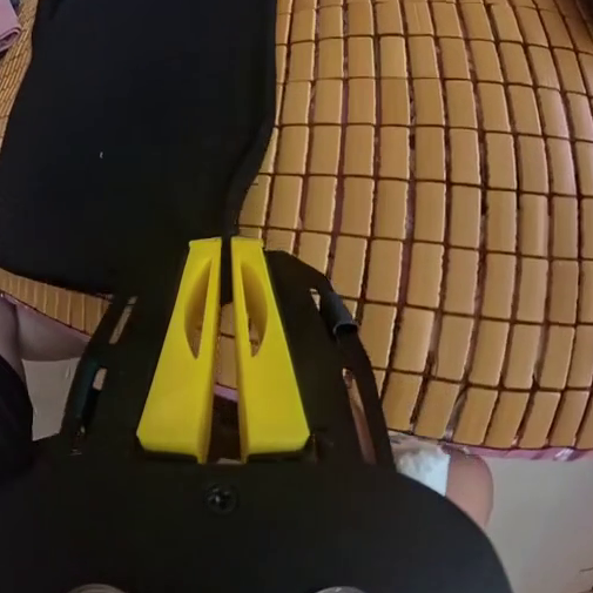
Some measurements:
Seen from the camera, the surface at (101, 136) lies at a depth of 0.25 meters.
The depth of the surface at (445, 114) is 0.18 meters.
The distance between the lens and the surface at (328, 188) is 0.21 meters.
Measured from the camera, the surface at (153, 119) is 0.23 meters away.
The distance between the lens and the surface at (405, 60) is 0.19 meters.
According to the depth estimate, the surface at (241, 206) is 0.22 meters from the camera.
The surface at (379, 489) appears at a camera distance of 0.05 meters.
